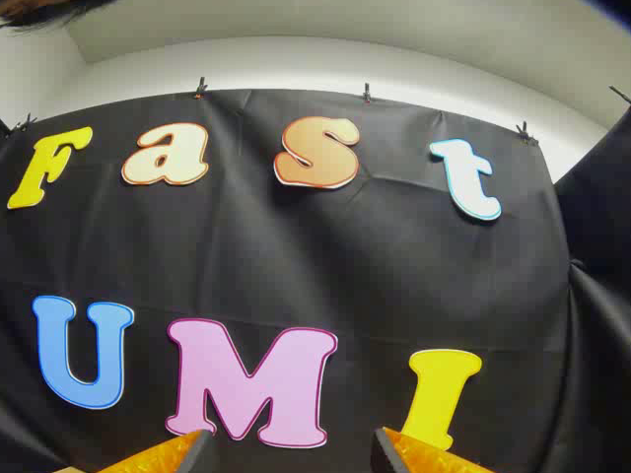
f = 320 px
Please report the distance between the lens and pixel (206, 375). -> 555 millimetres.
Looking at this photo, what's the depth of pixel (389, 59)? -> 1089 millimetres.
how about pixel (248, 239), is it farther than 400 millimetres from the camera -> Yes.
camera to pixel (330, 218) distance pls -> 696 millimetres.
